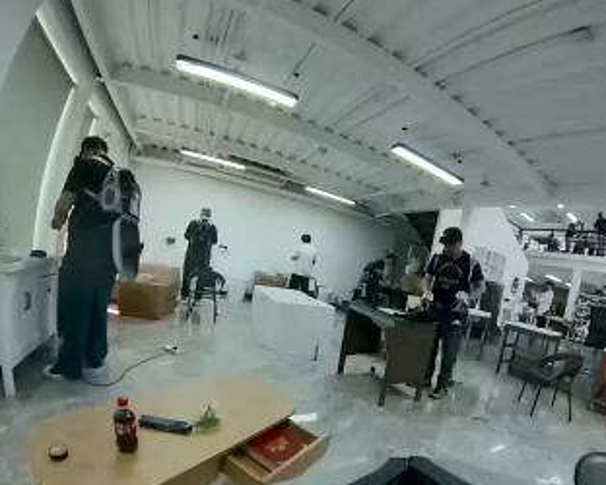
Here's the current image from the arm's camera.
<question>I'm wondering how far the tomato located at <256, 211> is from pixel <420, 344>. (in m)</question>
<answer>Can't see any tomato</answer>
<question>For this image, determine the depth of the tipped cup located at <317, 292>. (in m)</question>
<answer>Not in frame</answer>
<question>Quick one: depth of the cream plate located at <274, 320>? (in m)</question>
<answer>No cream plate in this image</answer>
<question>How far does the camera sit from pixel <255, 251>? (in m)</question>
<answer>5.99 m</answer>
